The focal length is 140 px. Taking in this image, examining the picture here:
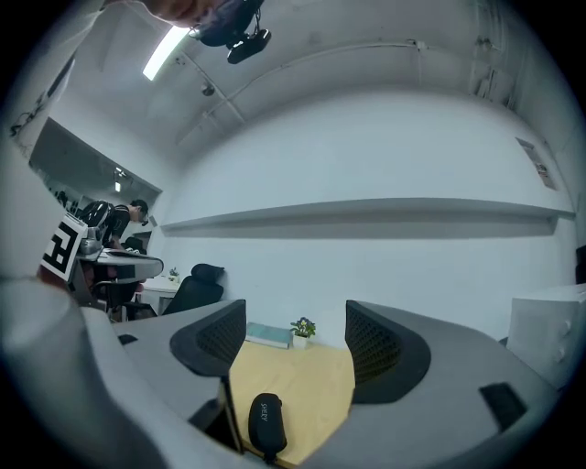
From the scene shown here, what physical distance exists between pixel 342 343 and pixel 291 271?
1.631 feet

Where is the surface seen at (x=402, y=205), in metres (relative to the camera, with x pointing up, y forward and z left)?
(0.145, 0.608, -0.581)

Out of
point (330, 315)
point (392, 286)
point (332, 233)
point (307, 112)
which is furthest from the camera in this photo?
point (307, 112)

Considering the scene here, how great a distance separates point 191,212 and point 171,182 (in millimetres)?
1720

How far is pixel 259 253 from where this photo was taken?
984 mm

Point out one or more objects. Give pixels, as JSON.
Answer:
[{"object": "case", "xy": [265, 420]}]

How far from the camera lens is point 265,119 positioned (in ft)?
4.88

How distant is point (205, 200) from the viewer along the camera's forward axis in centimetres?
132.8

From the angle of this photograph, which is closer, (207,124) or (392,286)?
(392,286)

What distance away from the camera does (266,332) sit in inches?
24.78

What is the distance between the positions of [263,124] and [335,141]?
114.2 cm

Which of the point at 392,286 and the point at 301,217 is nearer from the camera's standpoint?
the point at 392,286

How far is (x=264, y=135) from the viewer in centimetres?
130.6

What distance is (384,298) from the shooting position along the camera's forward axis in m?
0.58

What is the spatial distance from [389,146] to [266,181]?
0.87m

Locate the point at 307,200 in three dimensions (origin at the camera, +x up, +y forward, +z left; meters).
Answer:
(0.189, 0.775, -0.086)

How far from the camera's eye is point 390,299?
0.56 m

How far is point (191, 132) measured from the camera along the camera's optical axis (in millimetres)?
1880
